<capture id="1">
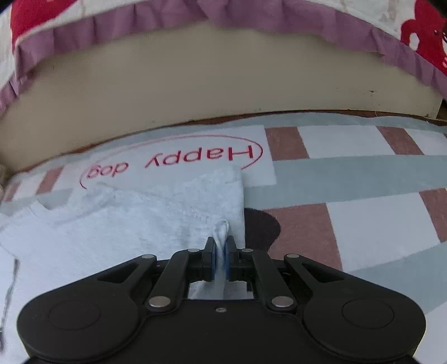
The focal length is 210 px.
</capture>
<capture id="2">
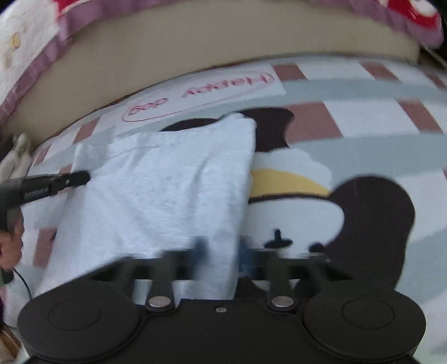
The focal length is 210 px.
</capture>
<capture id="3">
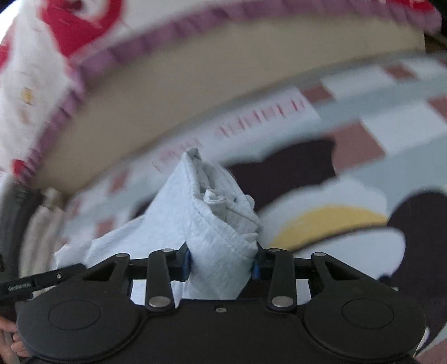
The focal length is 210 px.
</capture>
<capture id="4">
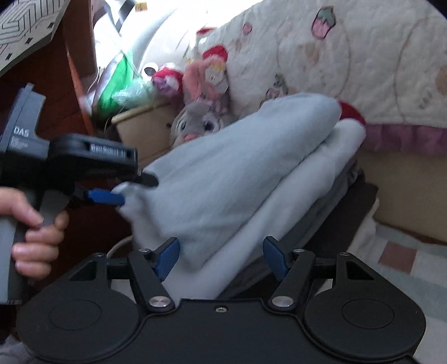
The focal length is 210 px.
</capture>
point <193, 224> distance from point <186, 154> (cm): 13
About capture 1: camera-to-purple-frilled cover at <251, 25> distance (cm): 18
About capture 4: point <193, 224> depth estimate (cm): 16
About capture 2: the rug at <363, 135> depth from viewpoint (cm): 20
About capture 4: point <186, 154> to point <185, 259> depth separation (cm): 11
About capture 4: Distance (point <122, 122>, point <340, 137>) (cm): 63
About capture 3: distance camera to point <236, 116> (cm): 35
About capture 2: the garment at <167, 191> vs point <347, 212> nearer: point <347, 212>
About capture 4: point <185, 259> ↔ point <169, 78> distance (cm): 66
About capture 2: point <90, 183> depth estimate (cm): 24
